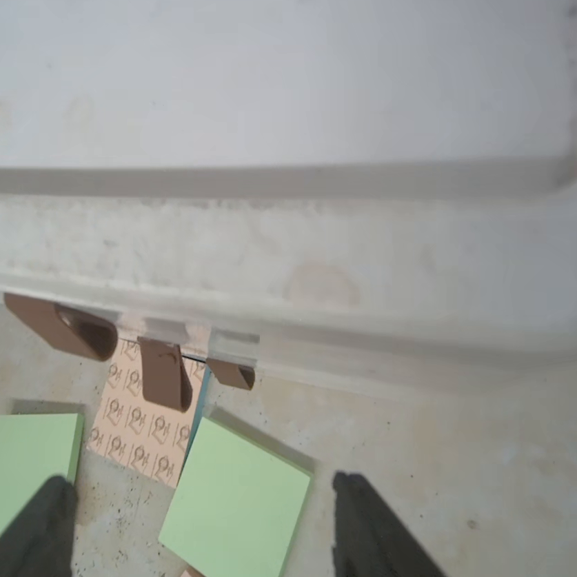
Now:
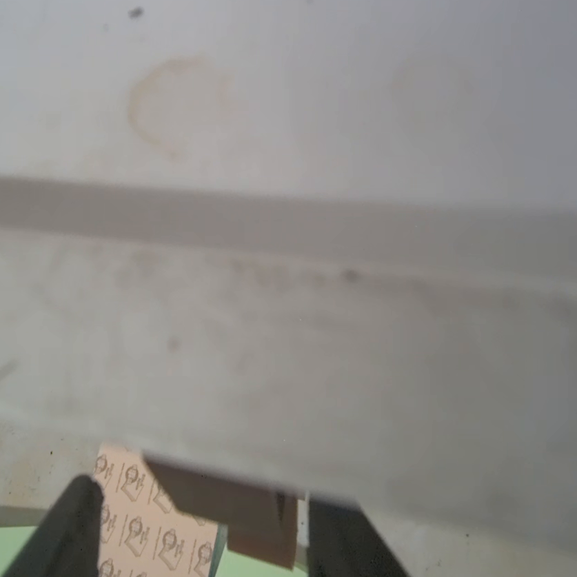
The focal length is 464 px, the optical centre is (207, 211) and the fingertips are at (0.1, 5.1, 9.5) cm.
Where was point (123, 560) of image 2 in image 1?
[127, 437]
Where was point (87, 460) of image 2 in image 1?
[105, 369]
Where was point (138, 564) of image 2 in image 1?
[138, 439]
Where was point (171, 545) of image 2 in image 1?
[161, 427]
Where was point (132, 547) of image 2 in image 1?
[133, 428]
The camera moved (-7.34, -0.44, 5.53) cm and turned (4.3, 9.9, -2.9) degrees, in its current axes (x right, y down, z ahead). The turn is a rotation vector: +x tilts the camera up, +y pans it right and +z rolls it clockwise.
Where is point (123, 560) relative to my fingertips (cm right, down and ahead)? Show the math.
Match in image 1: (127, 437)
Lens distortion: small
Corrected for the turn = (127, 437) rotated by (-4.3, -9.9, 2.9) degrees = (22, 488)
Disparity in x = 22 - 123 = -101 px
Pixels from centre = 22 - 207 = -185 px
Depth = (focal length * move right - pixels from centre * move ahead) / disparity = (464 * (-7.34) - (-185) * 5.53) / (-101) = (-3405.76 - (-1023.05)) / (-101) = -2382.71 / (-101) = 23.6 cm
Right of the camera ≈ -4.3 cm
Down from the camera ≈ 16.5 cm
Offset = (right, down, depth) - fingertips = (-4.3, 16.5, 23.6) - (0.1, 5.1, 9.5) = (-4.4, 11.4, 14.1) cm
Between the fingers? no
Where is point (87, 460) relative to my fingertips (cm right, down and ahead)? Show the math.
Match in image 1: (105, 369)
Lens distortion: small
Corrected for the turn = (105, 369) rotated by (-4.3, -9.9, 2.9) degrees = (2, 412)
Disparity in x = 2 - 87 = -85 px
Pixels from centre = 2 - 207 = -205 px
Depth = (focal length * move right - pixels from centre * move ahead) / disparity = (464 * (-7.34) - (-205) * 5.53) / (-85) = (-3405.76 - (-1133.65)) / (-85) = -2272.11 / (-85) = 26.7 cm
Right of the camera ≈ -6.9 cm
Down from the camera ≈ 13.3 cm
Offset = (right, down, depth) - fingertips = (-6.9, 13.3, 26.7) - (0.1, 5.1, 9.5) = (-7.0, 8.2, 17.2) cm
Between the fingers? no
